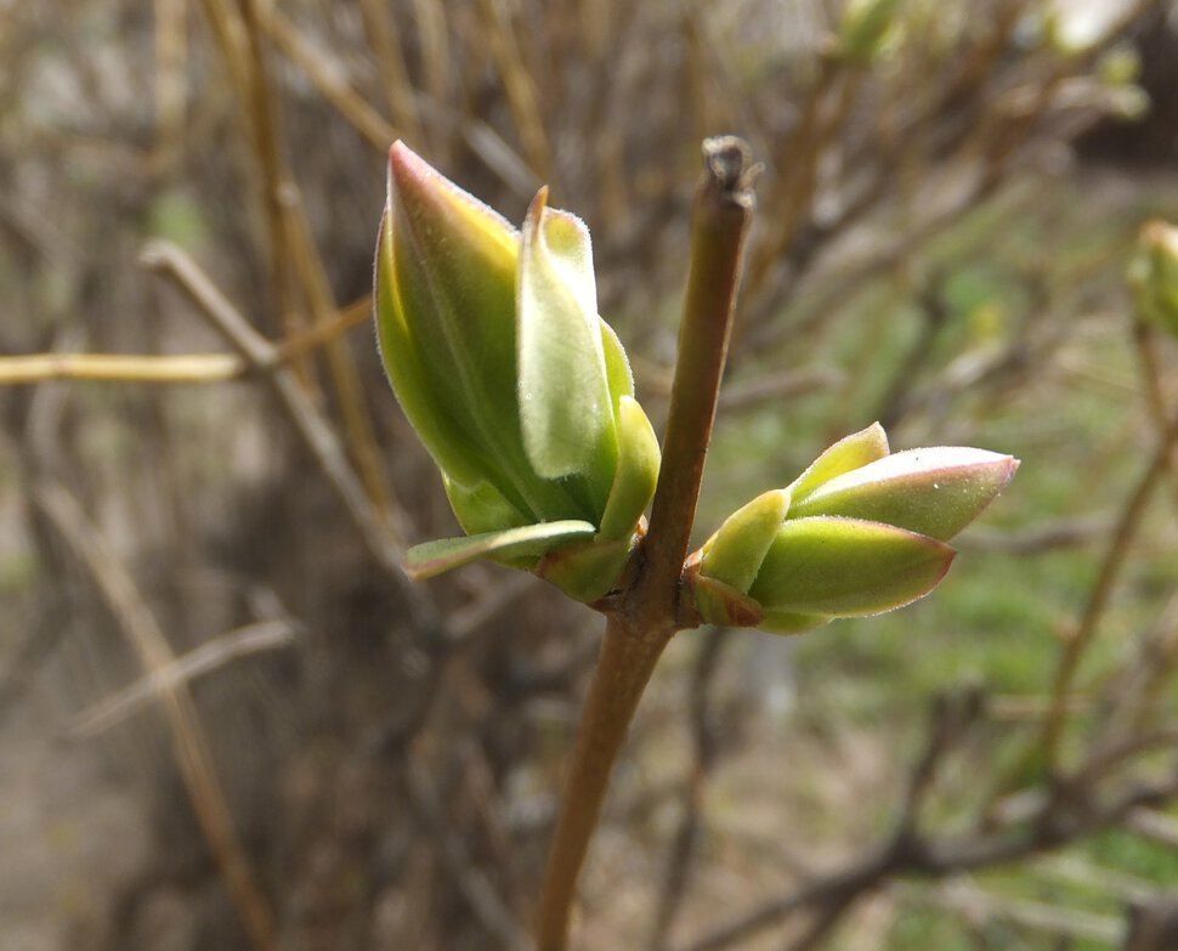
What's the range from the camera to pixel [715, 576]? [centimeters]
8.8

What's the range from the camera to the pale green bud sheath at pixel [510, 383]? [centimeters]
9.2

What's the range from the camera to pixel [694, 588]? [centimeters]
8.8

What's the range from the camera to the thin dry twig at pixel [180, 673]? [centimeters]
19.2

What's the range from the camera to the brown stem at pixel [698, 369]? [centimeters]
7.8

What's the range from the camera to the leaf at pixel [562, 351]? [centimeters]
8.8

